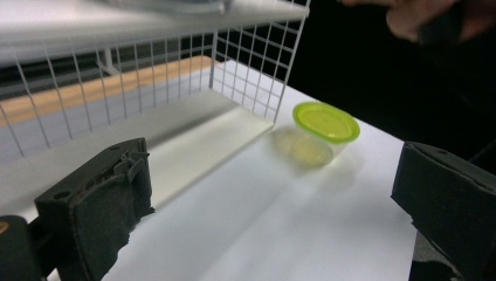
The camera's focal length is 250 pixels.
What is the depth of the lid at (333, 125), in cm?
36.4
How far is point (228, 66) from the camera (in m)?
0.640
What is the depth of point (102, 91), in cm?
43.7
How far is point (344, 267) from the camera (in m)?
0.267
